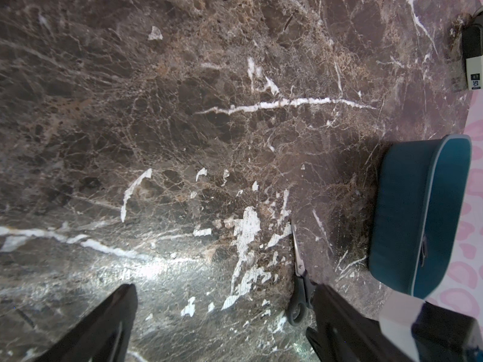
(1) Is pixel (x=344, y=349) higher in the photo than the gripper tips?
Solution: no
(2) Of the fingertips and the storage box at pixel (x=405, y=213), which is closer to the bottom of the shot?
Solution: the fingertips
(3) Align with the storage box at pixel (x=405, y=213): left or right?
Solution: right
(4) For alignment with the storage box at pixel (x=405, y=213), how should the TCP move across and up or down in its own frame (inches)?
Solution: right 10.2 inches, down 3.2 inches
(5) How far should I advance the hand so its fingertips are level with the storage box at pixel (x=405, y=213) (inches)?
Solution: 6.9 inches
